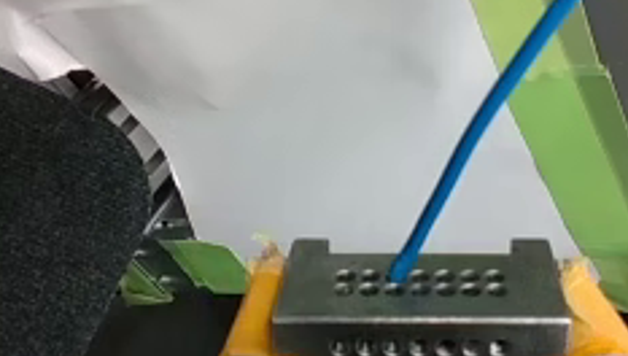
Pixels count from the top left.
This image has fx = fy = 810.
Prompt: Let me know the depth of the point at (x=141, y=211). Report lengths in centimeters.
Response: 48.5 centimeters.

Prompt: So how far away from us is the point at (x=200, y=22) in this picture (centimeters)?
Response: The depth is 38.2 centimeters.

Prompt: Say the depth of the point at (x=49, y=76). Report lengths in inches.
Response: Looks like 19.1 inches.

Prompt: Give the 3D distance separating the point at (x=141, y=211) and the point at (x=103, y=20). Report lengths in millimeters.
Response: Around 118 millimeters, point to point.

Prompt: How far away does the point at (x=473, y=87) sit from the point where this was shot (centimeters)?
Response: Looks like 31.9 centimeters.

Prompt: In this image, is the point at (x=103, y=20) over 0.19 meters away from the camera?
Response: Yes

